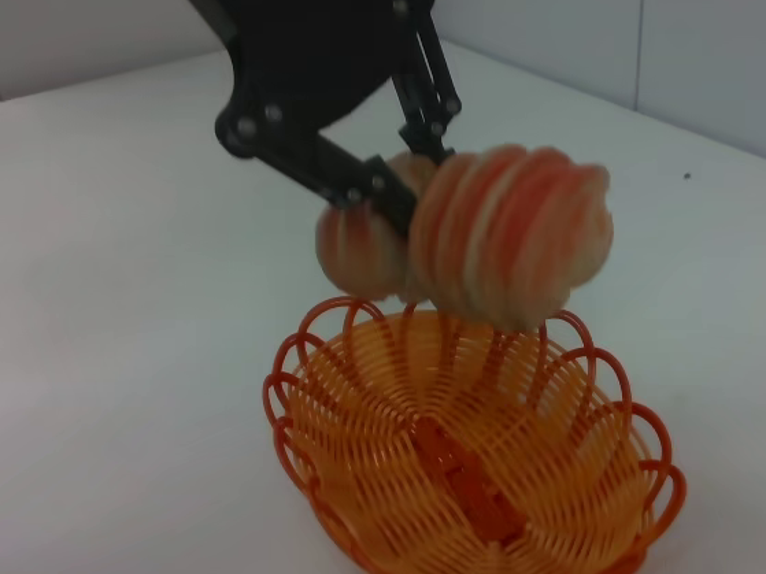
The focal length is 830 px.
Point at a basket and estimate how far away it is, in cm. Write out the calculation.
Pixel: (461, 454)
Endpoints: (335, 541), (600, 349)
Size in the image = √((600 − 335)² + (541 − 349)²) = 327 px
Real size ≈ 12.2 cm
Distance from the camera = focal length × real size / size in the image = 830 × 12.2 / 327 = 31.0 cm
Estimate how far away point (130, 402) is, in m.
0.39
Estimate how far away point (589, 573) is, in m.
0.26
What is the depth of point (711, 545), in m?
0.29
